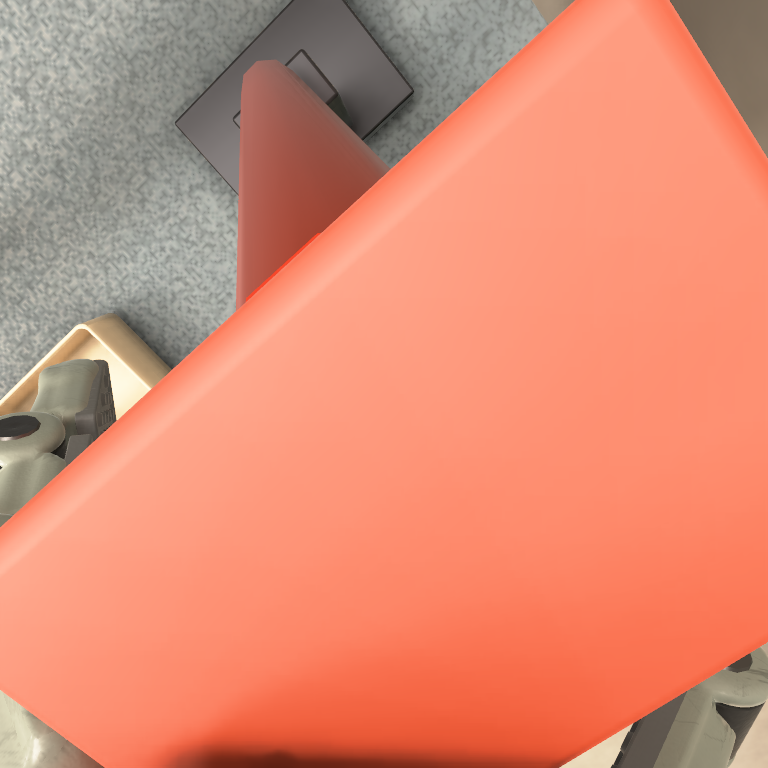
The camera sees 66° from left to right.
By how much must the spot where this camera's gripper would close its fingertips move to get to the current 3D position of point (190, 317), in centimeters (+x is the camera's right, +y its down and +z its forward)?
(-15.1, -7.1, 32.8)

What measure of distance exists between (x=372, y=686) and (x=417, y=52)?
1.498 ft

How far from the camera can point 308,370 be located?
2.8 centimetres

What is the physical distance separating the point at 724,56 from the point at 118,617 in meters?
1.107

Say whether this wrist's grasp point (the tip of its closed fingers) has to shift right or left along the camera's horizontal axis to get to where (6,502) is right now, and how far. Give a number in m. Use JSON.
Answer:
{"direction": "left", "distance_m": 0.053}

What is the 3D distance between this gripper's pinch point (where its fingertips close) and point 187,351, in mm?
374

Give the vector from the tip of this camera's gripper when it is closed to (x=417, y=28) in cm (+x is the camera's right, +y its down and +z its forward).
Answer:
(2.7, -26.5, 26.6)

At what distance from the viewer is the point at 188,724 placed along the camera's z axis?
35 mm

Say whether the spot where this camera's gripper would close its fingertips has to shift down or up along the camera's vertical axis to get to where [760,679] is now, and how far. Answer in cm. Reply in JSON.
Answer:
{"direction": "down", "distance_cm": 2.4}

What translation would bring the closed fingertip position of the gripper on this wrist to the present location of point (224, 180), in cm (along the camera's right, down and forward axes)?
(-11.6, -17.0, 29.7)

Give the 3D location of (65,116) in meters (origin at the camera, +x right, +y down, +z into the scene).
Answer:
(-0.232, -0.195, 0.431)

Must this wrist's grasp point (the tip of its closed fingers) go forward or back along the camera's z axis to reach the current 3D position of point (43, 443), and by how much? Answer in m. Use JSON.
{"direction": "back", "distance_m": 0.043}

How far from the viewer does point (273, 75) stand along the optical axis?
0.196 m

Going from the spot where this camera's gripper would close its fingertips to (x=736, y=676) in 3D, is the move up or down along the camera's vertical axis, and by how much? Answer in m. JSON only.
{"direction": "down", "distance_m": 0.024}

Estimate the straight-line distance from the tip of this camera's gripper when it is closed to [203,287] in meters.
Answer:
0.362

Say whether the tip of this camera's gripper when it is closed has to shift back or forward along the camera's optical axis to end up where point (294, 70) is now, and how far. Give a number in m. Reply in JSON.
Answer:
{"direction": "forward", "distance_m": 0.149}

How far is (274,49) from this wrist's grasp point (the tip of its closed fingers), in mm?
355

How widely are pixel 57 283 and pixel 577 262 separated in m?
0.520

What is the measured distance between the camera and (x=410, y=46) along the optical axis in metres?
0.414

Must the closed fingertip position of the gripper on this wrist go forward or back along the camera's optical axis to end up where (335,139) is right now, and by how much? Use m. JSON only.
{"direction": "back", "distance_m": 0.055}
